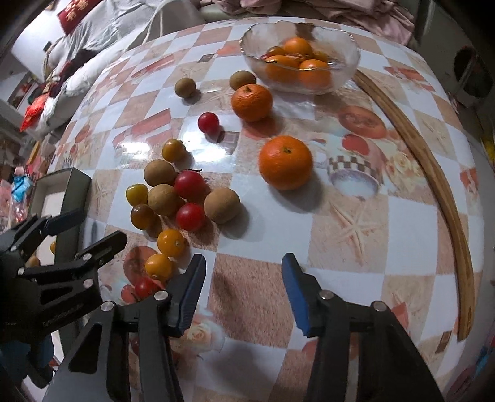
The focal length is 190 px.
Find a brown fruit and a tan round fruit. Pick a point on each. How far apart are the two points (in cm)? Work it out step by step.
Brown fruit: pixel (164, 200), depth ≈ 13.6 cm
Tan round fruit: pixel (222, 203), depth ≈ 12.6 cm
Gap across the image ≈ 4.6 cm
Depth gap = 13.6 − 12.6 = 1.0 cm
Straight-line distance = √(gap across the image² + depth gap²) = √(4.6² + 1.0²) = 4.7 cm
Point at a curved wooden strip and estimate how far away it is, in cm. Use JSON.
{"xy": [372, 88], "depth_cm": 14.0}
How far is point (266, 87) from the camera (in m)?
0.17
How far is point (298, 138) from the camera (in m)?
0.15
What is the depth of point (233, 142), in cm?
16.0
